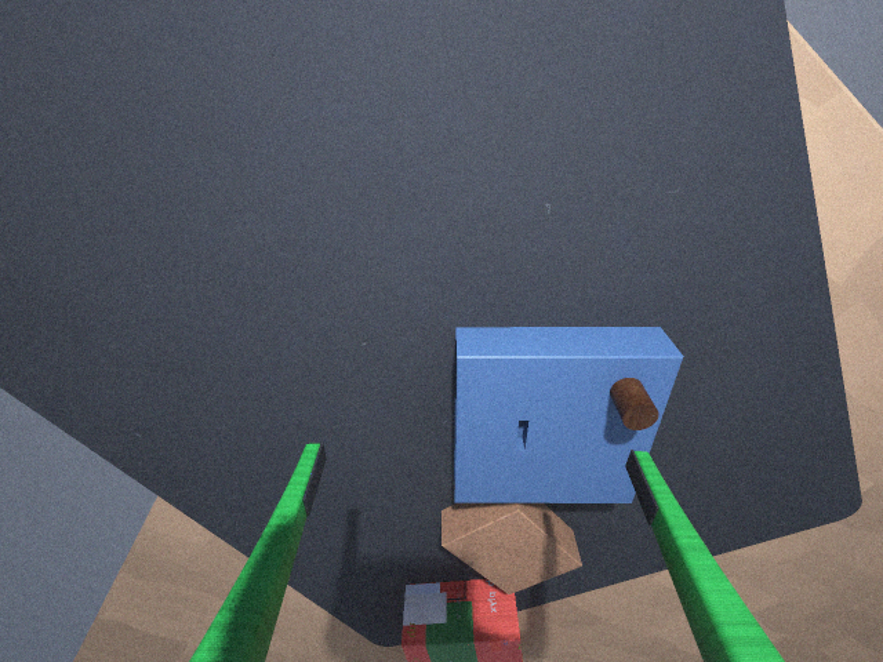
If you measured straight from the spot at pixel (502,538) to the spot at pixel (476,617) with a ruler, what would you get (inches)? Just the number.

3.9

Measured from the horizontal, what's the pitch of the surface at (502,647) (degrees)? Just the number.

2

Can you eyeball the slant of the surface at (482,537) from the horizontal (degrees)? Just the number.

1

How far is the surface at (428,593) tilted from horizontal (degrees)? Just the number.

90

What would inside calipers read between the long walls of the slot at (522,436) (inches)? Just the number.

0.2

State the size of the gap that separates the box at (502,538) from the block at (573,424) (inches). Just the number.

0.2

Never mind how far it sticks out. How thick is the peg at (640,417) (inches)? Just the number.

0.6

